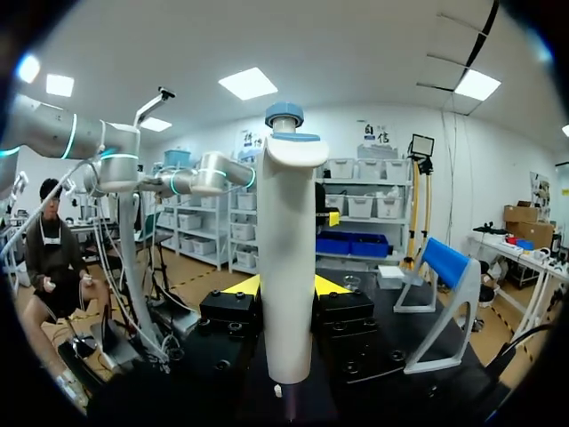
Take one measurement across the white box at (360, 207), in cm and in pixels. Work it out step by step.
Physical size ≈ 25.4 cm
Opposite edges: (348, 207), (372, 207)
Size in pixels = 372 - 348 = 24 px
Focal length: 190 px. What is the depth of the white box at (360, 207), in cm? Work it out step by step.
Distance = focal length · physical size / size in pixels = 190 · 25.4 / 24 = 201.1 cm
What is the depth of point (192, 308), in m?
1.554
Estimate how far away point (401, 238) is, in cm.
215.6
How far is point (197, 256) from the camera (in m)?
2.881
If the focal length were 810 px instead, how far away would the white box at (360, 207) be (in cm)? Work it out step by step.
Distance = focal length · physical size / size in pixels = 810 · 25.4 / 24 = 857.2 cm
